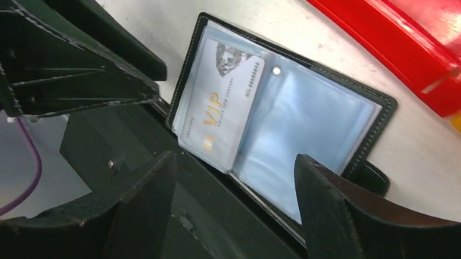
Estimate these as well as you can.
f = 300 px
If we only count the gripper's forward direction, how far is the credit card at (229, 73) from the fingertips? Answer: around 3.3 inches
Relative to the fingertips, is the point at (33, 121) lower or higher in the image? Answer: higher
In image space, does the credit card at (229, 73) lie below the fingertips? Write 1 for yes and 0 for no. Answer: 0
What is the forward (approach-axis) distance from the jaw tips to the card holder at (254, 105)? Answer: around 2.5 inches
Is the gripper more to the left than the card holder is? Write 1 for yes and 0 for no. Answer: 1
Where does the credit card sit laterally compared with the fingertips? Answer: left by 0.2 inches
